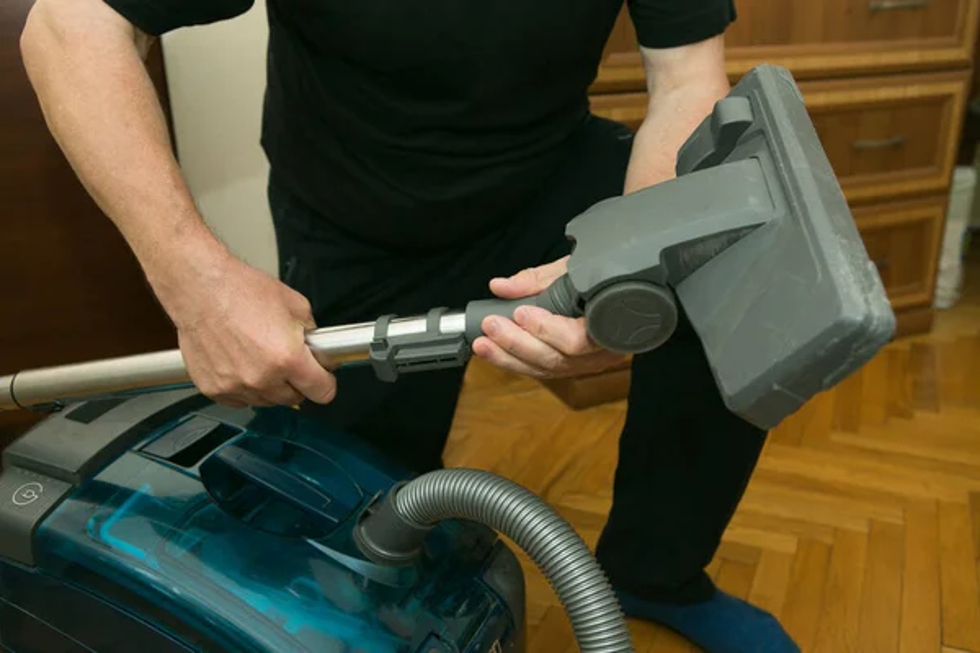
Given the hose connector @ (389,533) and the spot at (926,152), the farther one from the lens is the spot at (926,152).
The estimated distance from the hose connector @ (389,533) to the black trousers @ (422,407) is 0.30 metres.
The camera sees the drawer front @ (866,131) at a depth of 1.69 metres.
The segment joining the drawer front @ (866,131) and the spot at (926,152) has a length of 0.12 metres.
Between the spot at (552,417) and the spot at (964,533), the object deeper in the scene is the spot at (552,417).
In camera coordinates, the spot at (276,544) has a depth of 0.88 metres.
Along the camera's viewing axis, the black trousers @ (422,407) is 1.16 metres out.
